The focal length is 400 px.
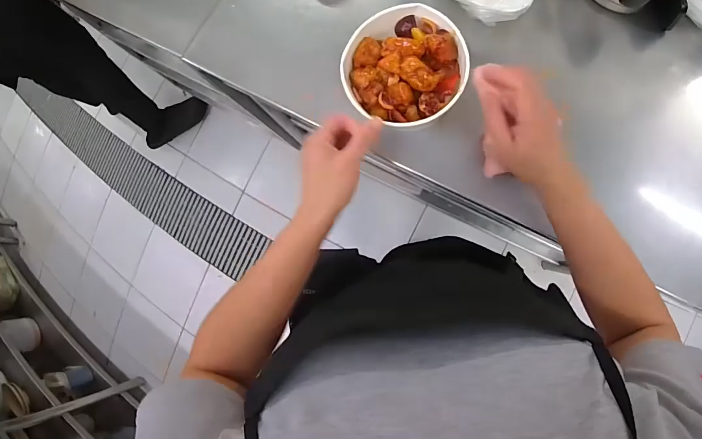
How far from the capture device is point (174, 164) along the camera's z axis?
1.51 meters

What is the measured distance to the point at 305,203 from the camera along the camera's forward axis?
379 millimetres

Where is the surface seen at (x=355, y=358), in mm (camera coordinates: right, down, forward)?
(1, 88, 242)

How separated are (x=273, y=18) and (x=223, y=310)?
1.322ft

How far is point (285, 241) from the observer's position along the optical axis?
370mm

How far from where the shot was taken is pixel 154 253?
1.48m

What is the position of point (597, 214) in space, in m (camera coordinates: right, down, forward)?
(0.221, 0.003, 0.312)

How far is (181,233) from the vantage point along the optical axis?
58.40 inches

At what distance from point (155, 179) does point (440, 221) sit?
115.9cm

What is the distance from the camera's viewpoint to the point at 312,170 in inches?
15.02

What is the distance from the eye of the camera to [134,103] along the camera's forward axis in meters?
1.40

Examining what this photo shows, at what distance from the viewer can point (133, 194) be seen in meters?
1.54

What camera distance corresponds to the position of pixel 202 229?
1.46 m

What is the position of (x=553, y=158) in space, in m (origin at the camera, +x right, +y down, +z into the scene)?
(0.178, -0.050, 0.318)
